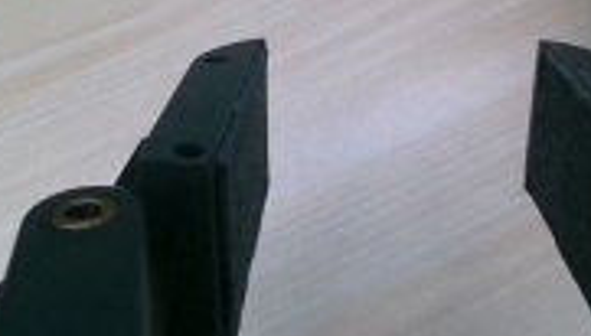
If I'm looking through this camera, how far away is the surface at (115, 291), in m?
The depth is 0.066 m.
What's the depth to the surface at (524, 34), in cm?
That's 17.8 cm.
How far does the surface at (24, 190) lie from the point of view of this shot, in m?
The surface at (24, 190) sits about 0.167 m away.
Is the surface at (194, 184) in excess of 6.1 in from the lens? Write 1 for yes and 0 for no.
0
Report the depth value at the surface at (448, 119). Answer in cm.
16.9 cm from the camera.
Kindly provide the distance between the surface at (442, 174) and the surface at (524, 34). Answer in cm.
The distance is about 4.7 cm.
